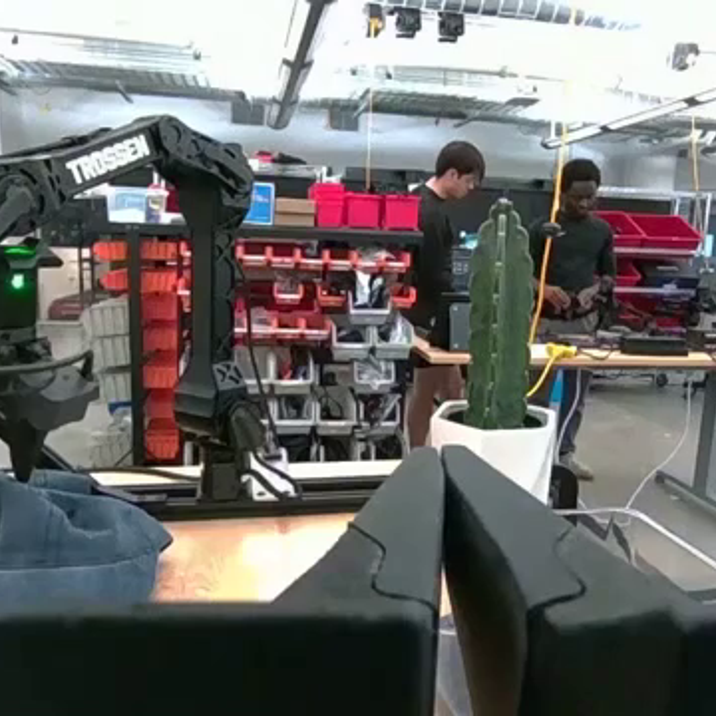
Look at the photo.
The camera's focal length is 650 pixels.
<question>If an object at the centre and the cactus were listed from left to right, would the cactus be listed before or after the centre object?</question>
<answer>after</answer>
<question>Turn this picture through a full turn: is the cactus then on the right or left of it?</question>
<answer>right</answer>
